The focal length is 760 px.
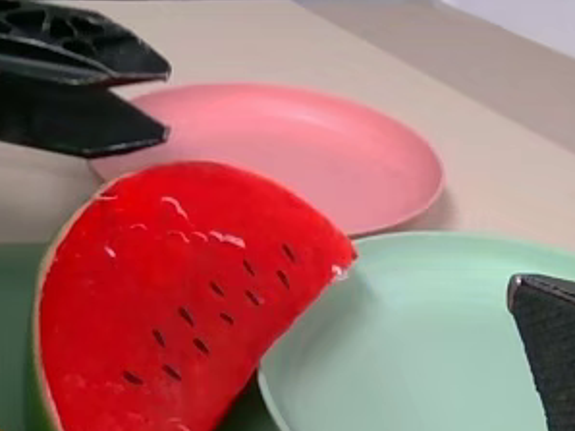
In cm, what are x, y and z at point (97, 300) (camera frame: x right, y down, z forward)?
(-5.9, 2.6, 22.9)

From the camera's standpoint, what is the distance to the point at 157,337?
9.28 inches

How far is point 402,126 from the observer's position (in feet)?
1.590

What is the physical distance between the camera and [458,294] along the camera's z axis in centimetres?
35.6

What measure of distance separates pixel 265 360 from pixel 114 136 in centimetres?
10.0

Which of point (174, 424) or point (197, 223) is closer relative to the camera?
point (174, 424)

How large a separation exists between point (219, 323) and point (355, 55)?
19.82 inches

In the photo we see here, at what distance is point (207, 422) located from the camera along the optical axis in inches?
9.07

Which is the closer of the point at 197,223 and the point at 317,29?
the point at 197,223

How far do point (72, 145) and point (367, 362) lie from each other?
14.2 cm

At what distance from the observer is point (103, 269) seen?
0.237 meters

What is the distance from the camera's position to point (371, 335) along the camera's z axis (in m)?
0.321

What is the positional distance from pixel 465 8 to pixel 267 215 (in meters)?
0.709

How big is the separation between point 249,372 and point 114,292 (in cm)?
5.3

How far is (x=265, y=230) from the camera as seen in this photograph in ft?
0.942

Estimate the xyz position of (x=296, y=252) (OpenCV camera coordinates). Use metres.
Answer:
(0.003, 0.014, 0.292)

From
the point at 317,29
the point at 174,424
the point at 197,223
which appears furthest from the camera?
the point at 317,29

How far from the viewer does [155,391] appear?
0.733ft

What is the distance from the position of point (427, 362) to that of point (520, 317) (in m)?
0.212

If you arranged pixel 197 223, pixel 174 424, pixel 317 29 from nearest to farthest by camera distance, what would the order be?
pixel 174 424 → pixel 197 223 → pixel 317 29

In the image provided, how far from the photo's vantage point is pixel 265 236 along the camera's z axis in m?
0.286

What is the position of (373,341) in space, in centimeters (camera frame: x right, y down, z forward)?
(3.4, 5.1, 31.7)
